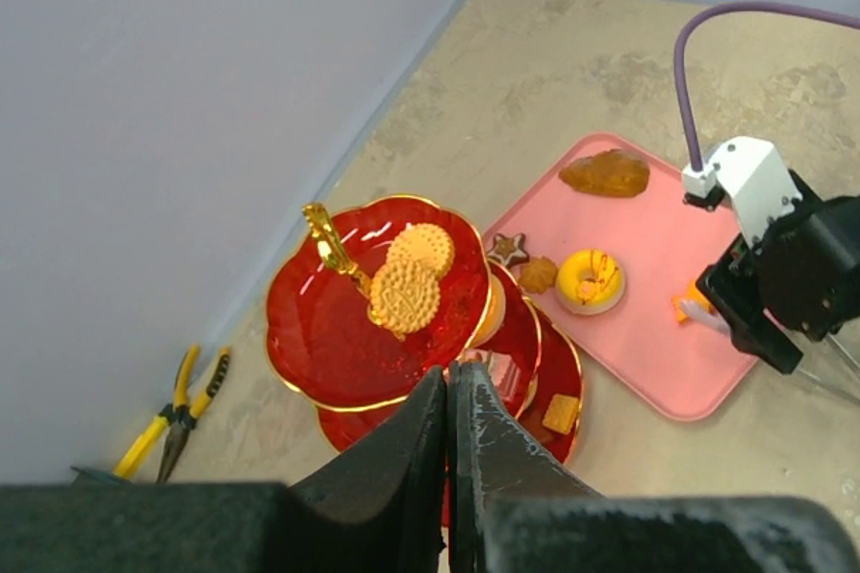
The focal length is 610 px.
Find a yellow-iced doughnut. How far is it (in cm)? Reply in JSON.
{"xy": [591, 282], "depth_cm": 60.2}
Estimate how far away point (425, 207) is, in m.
0.433
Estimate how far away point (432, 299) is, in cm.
40.2
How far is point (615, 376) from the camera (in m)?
0.581
